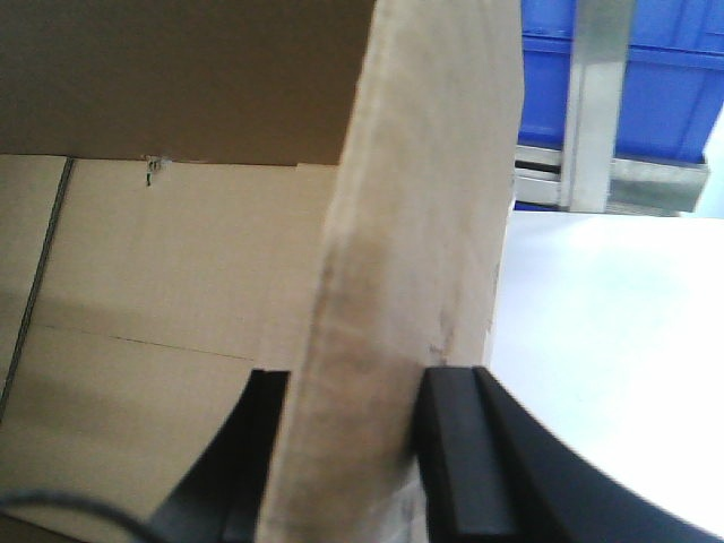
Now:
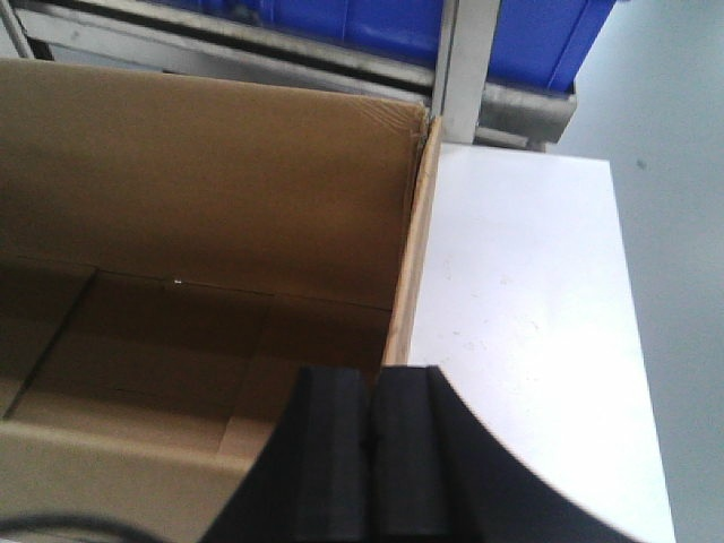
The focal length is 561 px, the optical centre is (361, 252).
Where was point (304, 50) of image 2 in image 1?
hidden
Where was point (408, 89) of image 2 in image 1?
[538, 171]
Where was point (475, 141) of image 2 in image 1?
[608, 210]
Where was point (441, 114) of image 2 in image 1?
[572, 189]
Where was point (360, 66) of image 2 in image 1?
hidden
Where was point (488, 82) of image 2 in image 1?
[616, 156]
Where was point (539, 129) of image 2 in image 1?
[673, 200]
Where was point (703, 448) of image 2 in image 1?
out of view
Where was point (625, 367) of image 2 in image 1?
out of view
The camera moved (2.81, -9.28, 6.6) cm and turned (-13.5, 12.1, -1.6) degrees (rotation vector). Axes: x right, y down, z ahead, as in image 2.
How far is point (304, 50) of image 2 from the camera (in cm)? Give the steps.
Same point in image 1: hidden, so can't triangulate
Estimated depth ≈ 74.5 cm
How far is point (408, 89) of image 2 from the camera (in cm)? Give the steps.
Same point in image 1: (538, 171)
Lens distortion: small
Corrected for the turn = (538, 171) rotated by (13.5, -12.1, 1.6) degrees = (425, 39)
Parallax in y = 39 − 89 = -50 px
Pixels from centre = 39 − 252 = -213 px
Depth = (focal length × move down − pixels from centre × move ahead) ÷ parallax = (561 × (-9.28) − (-213) × 6.6) ÷ (-50) = (-5206.08 − (-1405.8)) ÷ (-50) = -3800.28 ÷ (-50) = 76.0 cm
